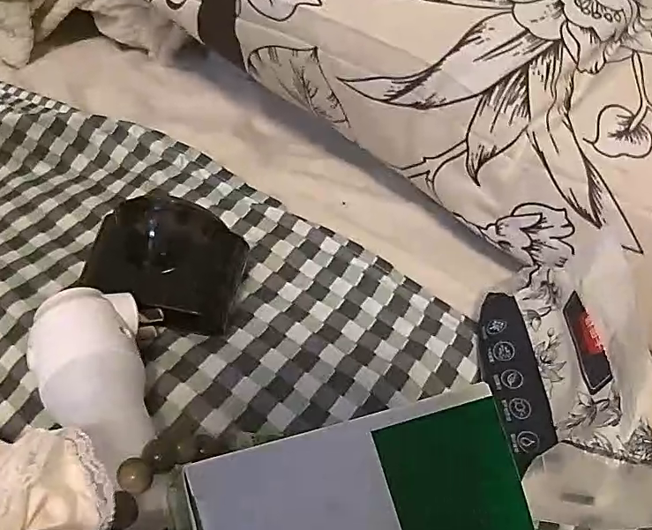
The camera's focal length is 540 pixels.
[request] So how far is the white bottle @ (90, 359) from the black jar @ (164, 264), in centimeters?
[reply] The segment joining the white bottle @ (90, 359) and the black jar @ (164, 264) has a length of 6.1 centimetres.
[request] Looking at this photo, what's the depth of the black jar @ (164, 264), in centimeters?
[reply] Along the camera's viewing axis, the black jar @ (164, 264) is 23.0 centimetres out.
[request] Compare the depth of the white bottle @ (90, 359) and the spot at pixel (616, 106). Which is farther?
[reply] Of the white bottle @ (90, 359) and the spot at pixel (616, 106), the camera is farther from the spot at pixel (616, 106).
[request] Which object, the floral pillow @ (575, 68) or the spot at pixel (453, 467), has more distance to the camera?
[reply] Of the two, the floral pillow @ (575, 68) and the spot at pixel (453, 467), the farther is the floral pillow @ (575, 68).
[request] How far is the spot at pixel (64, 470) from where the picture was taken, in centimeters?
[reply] The depth of the spot at pixel (64, 470) is 13.8 centimetres.
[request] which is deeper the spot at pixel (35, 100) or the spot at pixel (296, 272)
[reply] Out of the spot at pixel (35, 100) and the spot at pixel (296, 272), the one further from the camera is the spot at pixel (35, 100).
